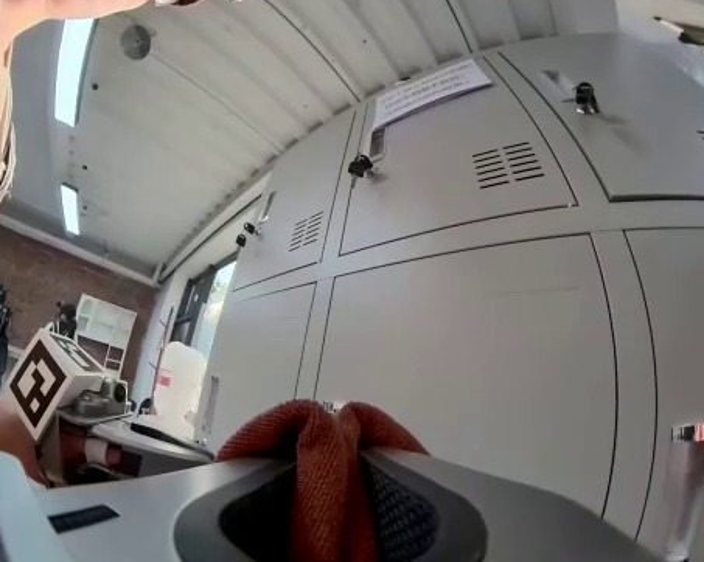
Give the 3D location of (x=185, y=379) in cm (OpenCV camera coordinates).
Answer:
(-102.4, 56.9, 115.6)

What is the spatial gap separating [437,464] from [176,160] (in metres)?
2.73

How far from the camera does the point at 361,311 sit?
0.812 feet

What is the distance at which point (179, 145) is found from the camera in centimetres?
169.8

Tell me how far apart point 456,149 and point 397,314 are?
224mm

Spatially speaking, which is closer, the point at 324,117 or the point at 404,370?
the point at 404,370

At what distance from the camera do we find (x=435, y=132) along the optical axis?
0.31 m

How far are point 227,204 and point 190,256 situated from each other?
1349mm

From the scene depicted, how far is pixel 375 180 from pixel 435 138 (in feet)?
0.34

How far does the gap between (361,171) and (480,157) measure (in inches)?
5.84

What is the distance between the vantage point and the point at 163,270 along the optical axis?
3.67 meters

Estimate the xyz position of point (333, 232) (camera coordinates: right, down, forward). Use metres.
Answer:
(-0.026, -0.071, 0.341)

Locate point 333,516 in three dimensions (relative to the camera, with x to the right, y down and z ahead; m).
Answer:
(-0.006, 0.082, 0.057)

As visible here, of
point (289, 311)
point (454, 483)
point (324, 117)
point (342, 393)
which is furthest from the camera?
point (324, 117)

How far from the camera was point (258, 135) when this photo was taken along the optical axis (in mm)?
1687

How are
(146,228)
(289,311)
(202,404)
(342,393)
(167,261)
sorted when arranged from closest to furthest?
(342,393) → (289,311) → (202,404) → (146,228) → (167,261)

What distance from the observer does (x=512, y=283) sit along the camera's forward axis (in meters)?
0.17

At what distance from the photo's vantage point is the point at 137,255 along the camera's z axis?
3.41m

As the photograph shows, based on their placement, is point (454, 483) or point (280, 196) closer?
point (454, 483)

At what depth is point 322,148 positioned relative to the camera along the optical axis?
0.52 metres

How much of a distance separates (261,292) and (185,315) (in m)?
3.62

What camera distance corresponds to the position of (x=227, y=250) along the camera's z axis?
2658 mm

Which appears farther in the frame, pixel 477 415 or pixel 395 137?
pixel 395 137
